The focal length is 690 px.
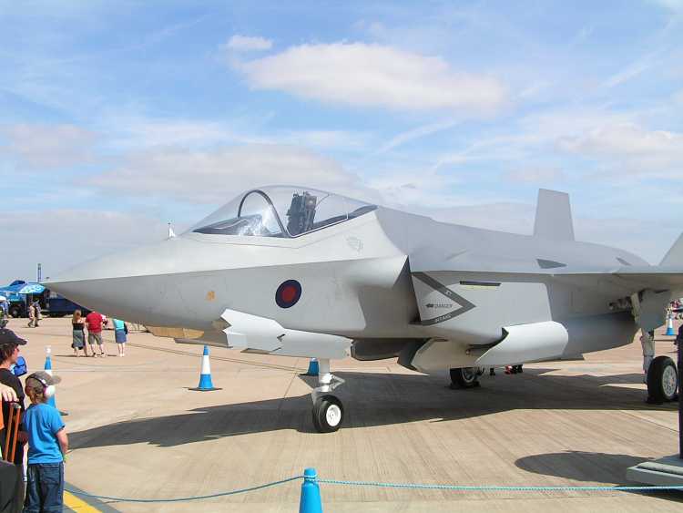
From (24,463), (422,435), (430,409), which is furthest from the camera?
(430,409)

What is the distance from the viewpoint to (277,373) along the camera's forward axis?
16.9 m

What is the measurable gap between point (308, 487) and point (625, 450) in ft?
15.7

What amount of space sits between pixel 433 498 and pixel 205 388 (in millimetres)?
8512

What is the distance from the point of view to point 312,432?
873 centimetres

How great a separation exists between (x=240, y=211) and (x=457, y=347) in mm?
3650

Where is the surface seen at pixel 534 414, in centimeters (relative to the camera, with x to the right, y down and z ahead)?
(285, 233, 1016)

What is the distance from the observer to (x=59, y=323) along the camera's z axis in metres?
45.4

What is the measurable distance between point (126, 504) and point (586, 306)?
7.48 metres

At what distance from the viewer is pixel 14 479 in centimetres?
302

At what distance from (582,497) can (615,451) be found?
6.45 ft

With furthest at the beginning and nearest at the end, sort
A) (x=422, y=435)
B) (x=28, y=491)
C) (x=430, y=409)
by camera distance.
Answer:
(x=430, y=409), (x=422, y=435), (x=28, y=491)

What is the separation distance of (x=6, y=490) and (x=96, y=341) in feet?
66.5

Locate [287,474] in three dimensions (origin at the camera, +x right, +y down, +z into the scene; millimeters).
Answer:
(-526, 2111, 6660)

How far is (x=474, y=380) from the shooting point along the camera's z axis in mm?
13516

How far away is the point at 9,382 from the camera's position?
16.5ft

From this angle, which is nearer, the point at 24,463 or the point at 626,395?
the point at 24,463

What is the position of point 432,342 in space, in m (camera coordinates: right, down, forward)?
(1.28, 1.21, 9.73)

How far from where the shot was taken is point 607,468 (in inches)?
262

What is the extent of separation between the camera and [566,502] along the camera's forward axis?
555 cm

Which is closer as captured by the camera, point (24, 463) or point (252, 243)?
point (24, 463)

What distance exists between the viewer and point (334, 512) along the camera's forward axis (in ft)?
17.5

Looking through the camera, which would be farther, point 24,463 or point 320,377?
point 320,377
